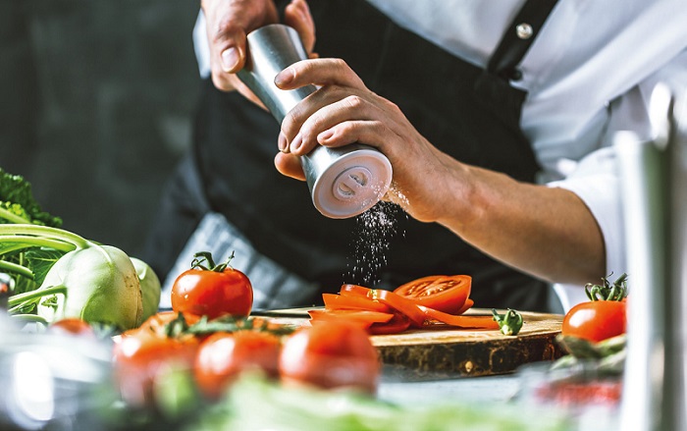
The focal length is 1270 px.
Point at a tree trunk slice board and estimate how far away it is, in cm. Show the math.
Pixel: (460, 347)
Edges: (266, 314), (563, 352)
Apparent size = sqrt((563 - 266)^2 + (352 - 314)^2) = 299 px
Actual size ≈ 25.5 cm
Distance from the camera = focal length * actual size / apparent size = 1270 * 25.5 / 299 = 108.3 cm
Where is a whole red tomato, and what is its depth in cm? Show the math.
Pixel: (331, 357)
Edges: (282, 351), (379, 362)
Apparent size = sqrt((379 - 282)^2 + (362 - 351)^2) = 98 px
Actual size ≈ 6.2 cm
Distance from the camera = focal length * actual size / apparent size = 1270 * 6.2 / 98 = 80.3 cm
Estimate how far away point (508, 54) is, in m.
1.500
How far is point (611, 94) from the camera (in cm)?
150.8
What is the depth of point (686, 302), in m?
0.714
